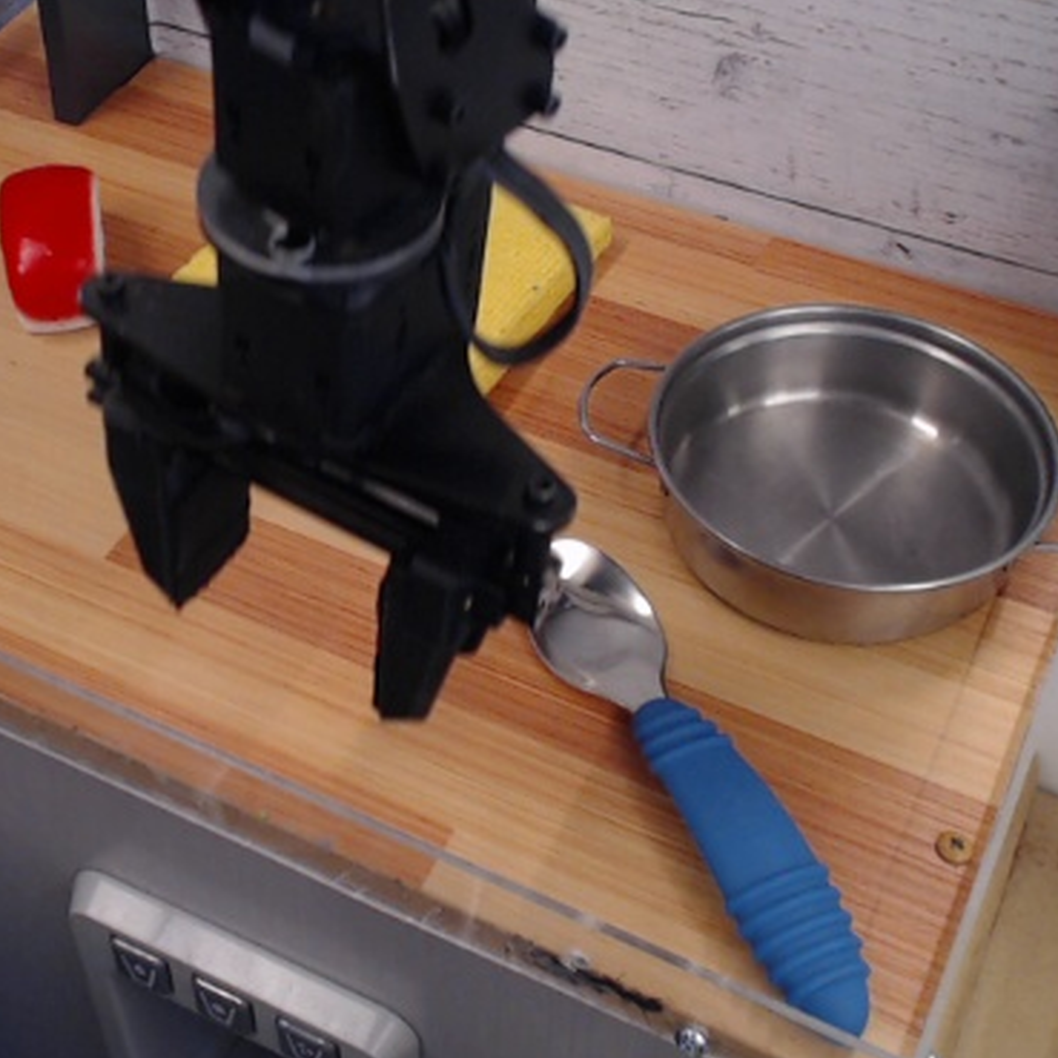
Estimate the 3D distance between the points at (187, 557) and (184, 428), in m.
0.04
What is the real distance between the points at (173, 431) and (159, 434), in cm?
0.5
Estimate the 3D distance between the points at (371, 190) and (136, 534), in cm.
11.4
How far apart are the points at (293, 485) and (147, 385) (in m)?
0.03
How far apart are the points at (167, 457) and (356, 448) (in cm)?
4.9
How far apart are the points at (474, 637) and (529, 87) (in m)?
0.12
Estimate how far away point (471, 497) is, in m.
0.30
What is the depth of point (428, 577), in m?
0.30
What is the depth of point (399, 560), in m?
0.31
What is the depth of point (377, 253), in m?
0.27
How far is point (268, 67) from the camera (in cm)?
25.6
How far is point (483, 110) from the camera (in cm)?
26.5
